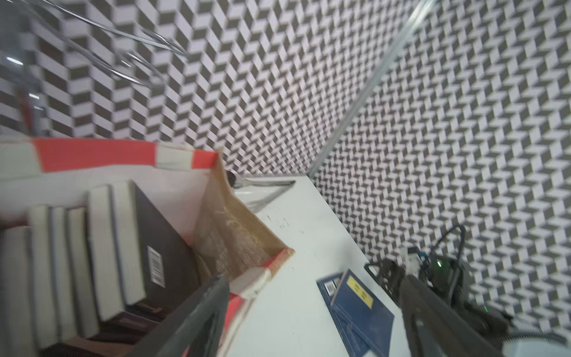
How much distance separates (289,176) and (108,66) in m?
0.64

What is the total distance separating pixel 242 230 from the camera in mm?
269

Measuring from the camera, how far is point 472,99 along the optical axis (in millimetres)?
538

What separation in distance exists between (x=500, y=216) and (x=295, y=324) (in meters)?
0.61

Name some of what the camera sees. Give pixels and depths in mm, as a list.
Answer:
- black book [166, 245]: 280 mm
- books [102, 241]: 203 mm

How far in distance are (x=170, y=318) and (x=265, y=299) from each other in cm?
44.6

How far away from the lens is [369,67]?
2.293 feet

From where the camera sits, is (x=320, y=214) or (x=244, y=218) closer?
(x=244, y=218)

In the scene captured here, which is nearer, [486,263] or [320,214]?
[486,263]

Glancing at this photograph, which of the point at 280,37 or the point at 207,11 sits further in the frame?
the point at 280,37

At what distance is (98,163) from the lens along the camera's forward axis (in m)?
0.22

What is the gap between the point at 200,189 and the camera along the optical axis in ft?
1.03

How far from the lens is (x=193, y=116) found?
493 millimetres

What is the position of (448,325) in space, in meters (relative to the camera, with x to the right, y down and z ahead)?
(0.053, 0.045, 0.060)

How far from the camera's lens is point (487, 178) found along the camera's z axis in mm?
522

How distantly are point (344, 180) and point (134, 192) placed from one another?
737mm

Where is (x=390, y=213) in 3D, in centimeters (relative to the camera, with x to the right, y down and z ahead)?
(38.9, 12.2, 71.6)

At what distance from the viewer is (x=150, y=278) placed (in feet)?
0.68
